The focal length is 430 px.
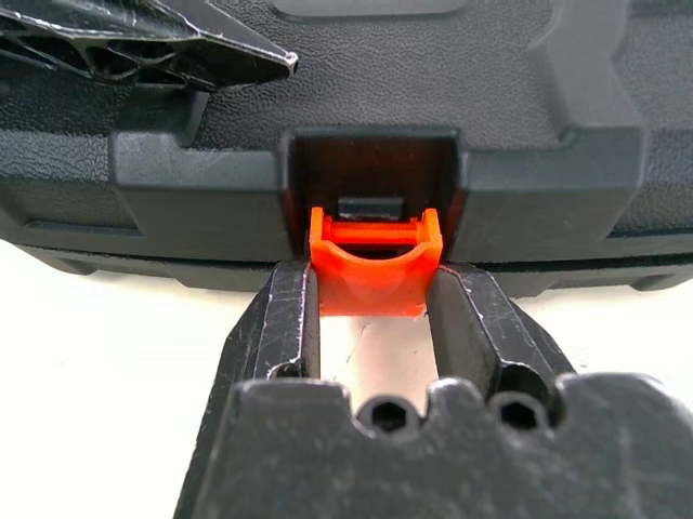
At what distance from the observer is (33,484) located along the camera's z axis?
112 millimetres

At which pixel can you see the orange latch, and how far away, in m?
(375,265), 0.093 m

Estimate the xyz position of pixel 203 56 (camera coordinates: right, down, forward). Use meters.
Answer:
(-0.028, -0.040, 0.085)

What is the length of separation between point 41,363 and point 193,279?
0.181 ft

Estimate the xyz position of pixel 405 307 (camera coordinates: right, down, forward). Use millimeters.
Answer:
(16, 13, 107)

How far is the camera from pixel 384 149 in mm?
90

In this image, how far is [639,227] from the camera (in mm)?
97

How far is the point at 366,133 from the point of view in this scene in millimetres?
88

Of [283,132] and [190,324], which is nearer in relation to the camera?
[283,132]

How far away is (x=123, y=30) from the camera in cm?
8.0

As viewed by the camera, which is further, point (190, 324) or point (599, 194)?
point (190, 324)

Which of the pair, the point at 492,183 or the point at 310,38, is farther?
the point at 310,38

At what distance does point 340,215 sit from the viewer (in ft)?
0.333

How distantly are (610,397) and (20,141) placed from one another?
0.119 m

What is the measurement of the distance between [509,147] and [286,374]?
61mm

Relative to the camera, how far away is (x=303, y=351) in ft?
0.213

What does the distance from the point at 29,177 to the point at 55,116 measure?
0.015m

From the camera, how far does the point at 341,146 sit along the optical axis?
3.54 inches
